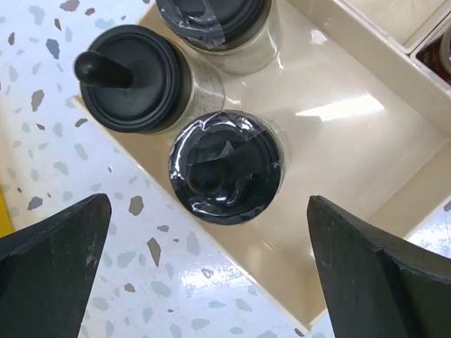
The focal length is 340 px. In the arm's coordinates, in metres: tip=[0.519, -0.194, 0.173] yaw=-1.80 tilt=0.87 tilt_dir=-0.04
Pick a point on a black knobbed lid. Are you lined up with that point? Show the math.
Black knobbed lid: at (225, 163)
Where the gripper would land if it went straight down: (222, 193)
Gap right in the image ≈ 0.005 m
Gap up in the image ≈ 0.015 m
Image right, in the arm's axes = (cos(yaw), sin(yaw)) = (cos(-1.80), sin(-1.80)) = (-0.227, -0.974)
Image up, in the arm's axes = (-sin(yaw), cos(yaw)) = (0.974, -0.227)
Move = gap right · image right + gap up · image up = 0.005 · (-0.227, -0.974) + 0.015 · (0.974, -0.227) = (0.013, -0.008) m
Target = tip + move = (0.519, -0.194) + (0.013, -0.008) = (0.532, -0.202) m
Distance to move = √(0.013² + (-0.008)²) = 0.015 m
Lined up (within 0.02 m)? 0.015 < 0.02, so yes
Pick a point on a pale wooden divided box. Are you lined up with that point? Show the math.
Pale wooden divided box: at (383, 140)
Where the gripper would land if it went straight down: (222, 193)
Gap right in the image ≈ 0.103 m
Gap up in the image ≈ 0.029 m
Image right, in the arm's axes = (cos(yaw), sin(yaw)) = (cos(-1.80), sin(-1.80)) = (-0.227, -0.974)
Image up, in the arm's axes = (-sin(yaw), cos(yaw)) = (0.974, -0.227)
Move = gap right · image right + gap up · image up = 0.103 · (-0.227, -0.974) + 0.029 · (0.974, -0.227) = (0.005, -0.107) m
Target = tip + move = (0.519, -0.194) + (0.005, -0.107) = (0.524, -0.301) m
Distance to move = √(0.005² + (-0.107)²) = 0.107 m
Lined up (within 0.02 m)? 0.107 ≥ 0.02, so no
